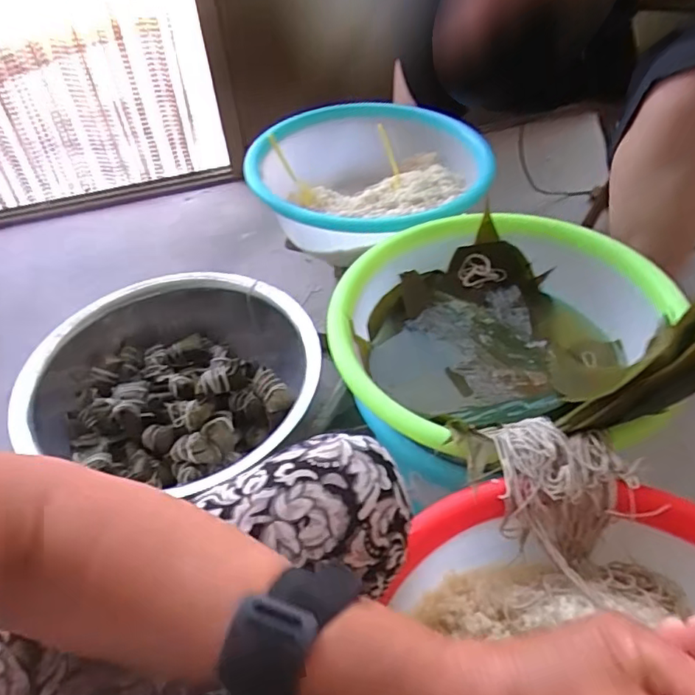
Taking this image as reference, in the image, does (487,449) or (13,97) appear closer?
(487,449)

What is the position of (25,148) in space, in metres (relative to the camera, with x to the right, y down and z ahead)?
(-0.826, -0.510, 1.409)

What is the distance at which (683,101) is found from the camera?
0.67 m

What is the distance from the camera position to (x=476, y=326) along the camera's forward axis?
27.52 inches

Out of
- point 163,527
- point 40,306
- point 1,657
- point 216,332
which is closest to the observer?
point 163,527

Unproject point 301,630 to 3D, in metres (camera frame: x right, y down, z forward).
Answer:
(-0.020, 0.120, 0.237)

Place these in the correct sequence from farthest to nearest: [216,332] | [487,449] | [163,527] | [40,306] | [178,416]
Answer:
[40,306]
[216,332]
[178,416]
[487,449]
[163,527]

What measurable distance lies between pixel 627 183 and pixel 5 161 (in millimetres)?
1443

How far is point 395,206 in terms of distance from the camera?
846 mm

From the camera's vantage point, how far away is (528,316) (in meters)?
0.75

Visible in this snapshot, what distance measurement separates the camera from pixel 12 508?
25.1 cm

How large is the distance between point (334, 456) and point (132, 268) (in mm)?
1120

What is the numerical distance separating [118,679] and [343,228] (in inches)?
22.52

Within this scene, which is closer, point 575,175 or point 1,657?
point 1,657

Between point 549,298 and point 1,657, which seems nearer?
point 1,657

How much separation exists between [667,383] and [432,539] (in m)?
0.22

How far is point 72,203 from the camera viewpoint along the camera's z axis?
56.15 inches

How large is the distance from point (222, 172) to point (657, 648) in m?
1.47

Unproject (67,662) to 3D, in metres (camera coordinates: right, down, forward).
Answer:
(-0.146, 0.165, 0.289)

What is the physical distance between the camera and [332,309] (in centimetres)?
61.4

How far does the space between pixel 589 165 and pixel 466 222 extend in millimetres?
872

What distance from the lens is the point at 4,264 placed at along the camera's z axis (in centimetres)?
135.3

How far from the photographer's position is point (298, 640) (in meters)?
0.24
